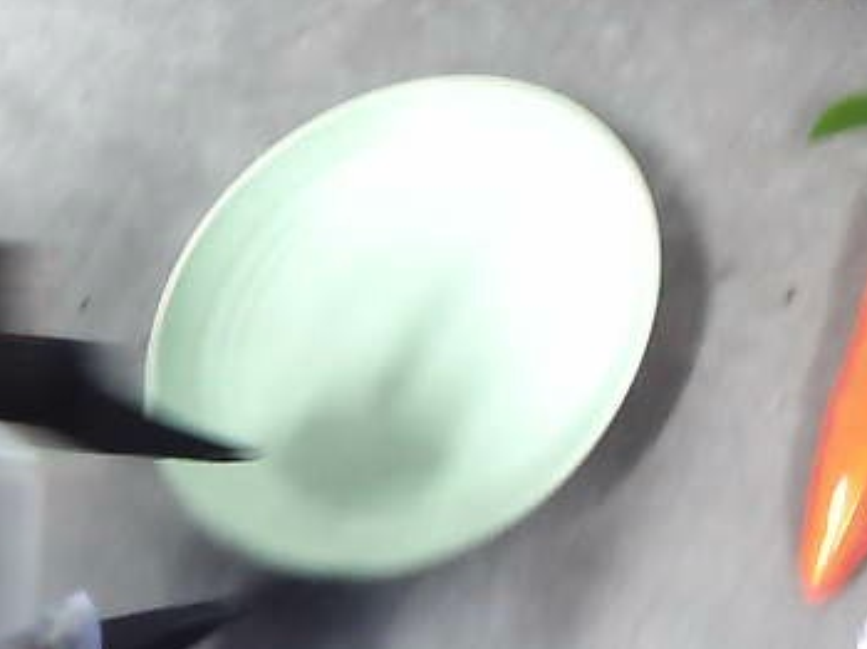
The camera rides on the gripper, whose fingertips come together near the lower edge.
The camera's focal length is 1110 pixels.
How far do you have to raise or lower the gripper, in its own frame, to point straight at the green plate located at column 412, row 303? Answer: 4.0 cm down
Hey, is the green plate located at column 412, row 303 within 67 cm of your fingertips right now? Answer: yes
